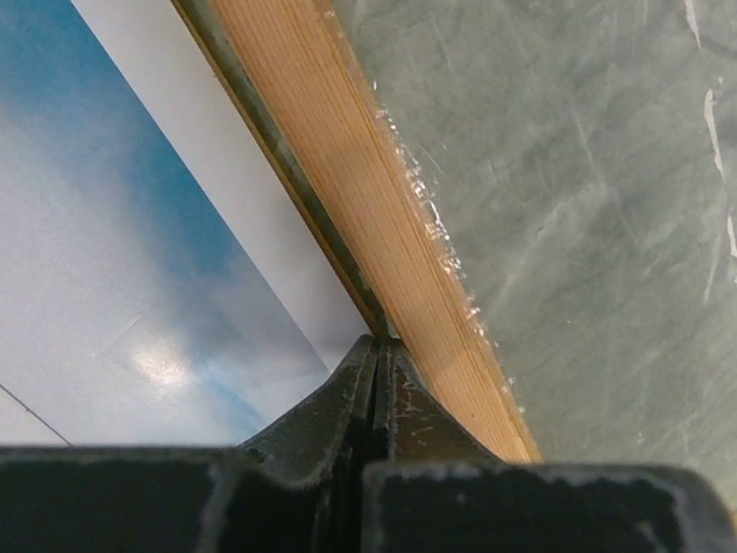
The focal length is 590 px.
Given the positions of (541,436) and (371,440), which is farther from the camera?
(541,436)

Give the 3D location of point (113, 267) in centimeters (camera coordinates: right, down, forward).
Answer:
(-5.3, -0.2, 12.5)

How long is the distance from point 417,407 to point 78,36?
0.09 meters

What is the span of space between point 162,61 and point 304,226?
4.2 centimetres

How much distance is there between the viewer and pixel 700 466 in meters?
0.22

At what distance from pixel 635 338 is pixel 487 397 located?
0.06 meters

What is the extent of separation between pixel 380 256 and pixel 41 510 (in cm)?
10.1

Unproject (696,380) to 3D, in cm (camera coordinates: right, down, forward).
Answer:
(11.5, 3.7, 19.8)

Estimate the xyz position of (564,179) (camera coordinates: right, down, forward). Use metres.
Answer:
(0.050, -0.025, 0.148)

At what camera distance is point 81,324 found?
0.13 meters

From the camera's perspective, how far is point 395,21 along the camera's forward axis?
0.396 feet

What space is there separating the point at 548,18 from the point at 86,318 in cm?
12.0

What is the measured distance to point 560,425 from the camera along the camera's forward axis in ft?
0.62

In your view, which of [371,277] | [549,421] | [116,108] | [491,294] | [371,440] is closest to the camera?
[371,440]

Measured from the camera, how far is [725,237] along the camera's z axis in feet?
0.56

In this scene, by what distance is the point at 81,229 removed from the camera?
12.0 centimetres

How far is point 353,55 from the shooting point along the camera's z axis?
0.12m

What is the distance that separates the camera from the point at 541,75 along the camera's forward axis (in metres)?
0.13

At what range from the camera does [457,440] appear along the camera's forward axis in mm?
81

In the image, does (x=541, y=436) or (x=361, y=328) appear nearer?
(x=361, y=328)

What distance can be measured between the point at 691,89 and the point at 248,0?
0.11 m

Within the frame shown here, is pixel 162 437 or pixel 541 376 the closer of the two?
pixel 162 437

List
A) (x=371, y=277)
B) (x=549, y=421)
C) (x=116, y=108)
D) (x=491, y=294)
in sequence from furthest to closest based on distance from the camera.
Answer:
(x=549, y=421), (x=491, y=294), (x=371, y=277), (x=116, y=108)
